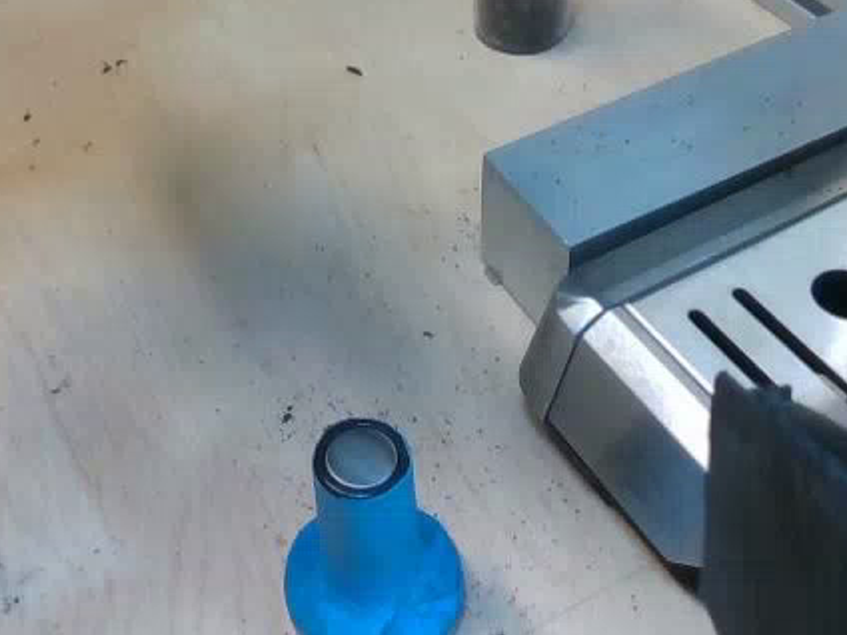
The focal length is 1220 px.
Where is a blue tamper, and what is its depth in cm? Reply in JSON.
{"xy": [368, 574], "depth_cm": 31.7}
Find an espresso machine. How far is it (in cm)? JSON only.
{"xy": [736, 244], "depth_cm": 35.9}
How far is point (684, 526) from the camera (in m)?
0.324
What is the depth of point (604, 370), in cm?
33.8
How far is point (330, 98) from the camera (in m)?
0.512
